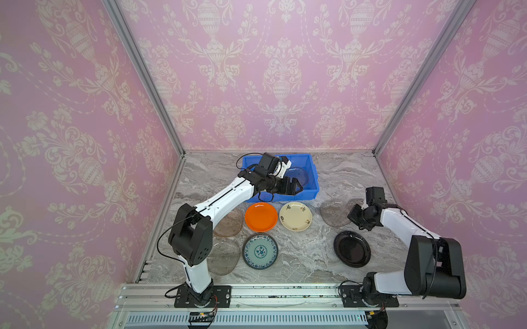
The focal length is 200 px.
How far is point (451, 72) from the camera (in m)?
0.768
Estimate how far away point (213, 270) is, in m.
0.813
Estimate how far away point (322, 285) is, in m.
0.787
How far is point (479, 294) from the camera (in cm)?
66.6
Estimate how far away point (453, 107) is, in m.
0.767
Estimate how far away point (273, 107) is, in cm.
104.1
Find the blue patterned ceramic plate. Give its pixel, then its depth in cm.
(260, 251), 85.8 cm
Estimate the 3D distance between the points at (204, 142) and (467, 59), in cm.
122.5
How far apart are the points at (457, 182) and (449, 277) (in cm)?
47.8
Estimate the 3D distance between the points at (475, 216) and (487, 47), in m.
0.547
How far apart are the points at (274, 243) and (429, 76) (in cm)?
98.0
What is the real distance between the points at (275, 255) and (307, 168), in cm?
50.0
